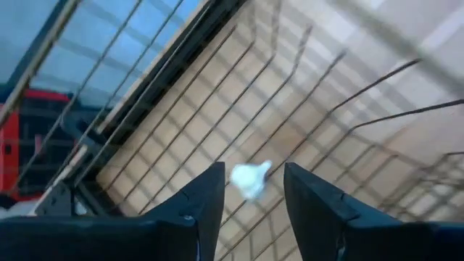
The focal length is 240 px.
how far ahead along the gripper direction is the whitish garlic bulb
[centimeters] A rough figure will do. Answer in JSON.
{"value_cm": 10}

Sighting down the gripper, is the whitish garlic bulb within 2.9 centimeters of that line? Answer in JSON.
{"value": false}

